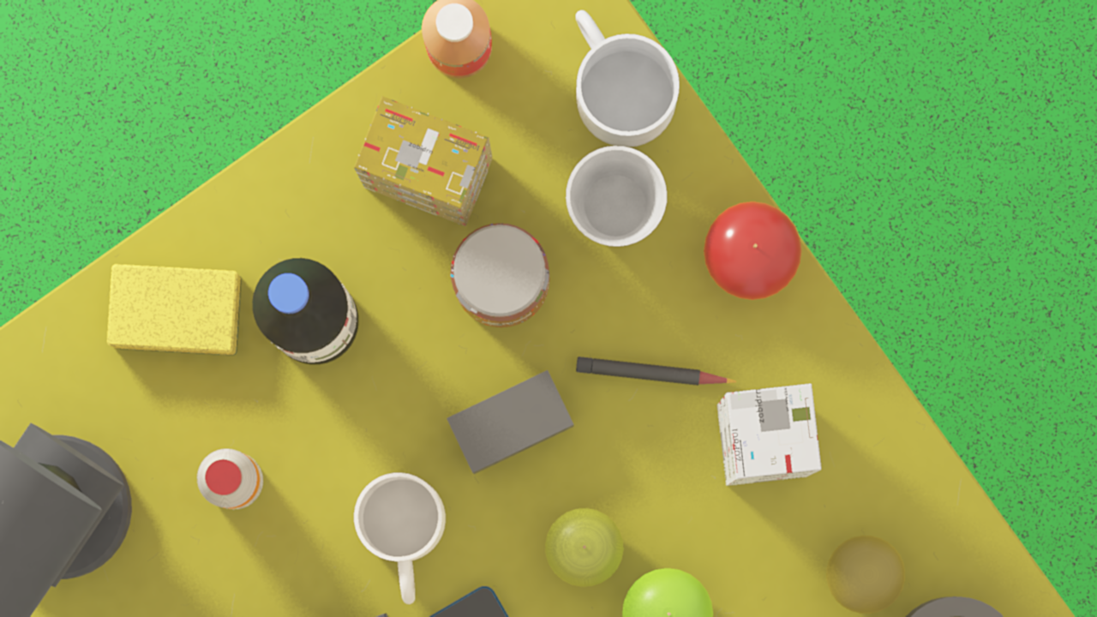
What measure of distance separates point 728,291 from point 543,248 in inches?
6.66

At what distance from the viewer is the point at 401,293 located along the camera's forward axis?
3.151 meters

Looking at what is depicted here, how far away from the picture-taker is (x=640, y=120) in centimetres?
315.8

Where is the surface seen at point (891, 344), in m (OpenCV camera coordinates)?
(0.370, 0.039, 3.934)

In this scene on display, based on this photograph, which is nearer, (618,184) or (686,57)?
(618,184)

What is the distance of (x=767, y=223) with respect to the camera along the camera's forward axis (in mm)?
3082

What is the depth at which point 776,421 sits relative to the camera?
294.8cm

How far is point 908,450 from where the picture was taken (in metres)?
3.138

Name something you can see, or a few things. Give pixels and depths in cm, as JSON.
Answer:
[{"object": "bottle", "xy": [230, 479], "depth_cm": 303.5}, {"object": "mug", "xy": [625, 86], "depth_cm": 316.0}]

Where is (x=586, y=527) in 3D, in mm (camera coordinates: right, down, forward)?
(32, 185, 3077)

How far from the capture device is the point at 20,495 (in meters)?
2.480

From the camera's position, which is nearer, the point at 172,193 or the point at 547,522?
the point at 547,522

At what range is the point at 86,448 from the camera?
3108mm

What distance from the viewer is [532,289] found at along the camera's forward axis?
10.012 ft

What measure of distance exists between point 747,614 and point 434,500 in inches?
11.27

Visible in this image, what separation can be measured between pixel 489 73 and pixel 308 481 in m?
0.387

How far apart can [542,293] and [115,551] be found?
0.430 metres
